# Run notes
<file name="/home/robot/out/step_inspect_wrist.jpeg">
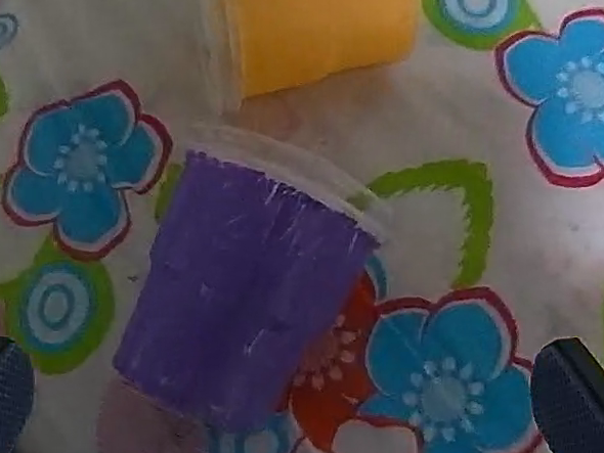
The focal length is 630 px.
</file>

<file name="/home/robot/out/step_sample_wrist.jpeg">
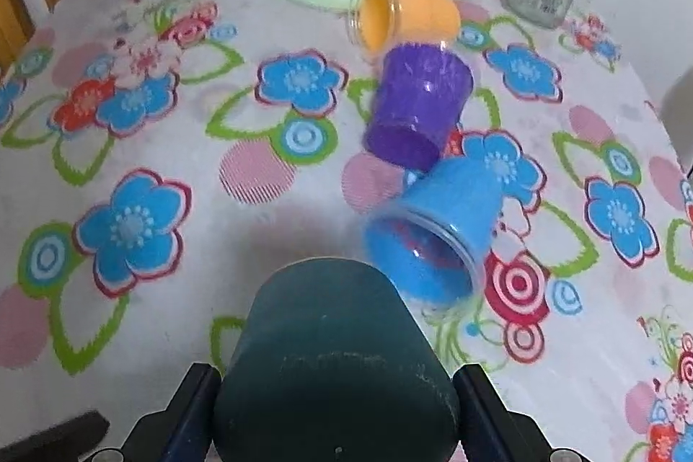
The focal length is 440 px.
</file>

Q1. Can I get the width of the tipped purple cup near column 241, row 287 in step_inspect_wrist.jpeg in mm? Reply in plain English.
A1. 58 millimeters or so.

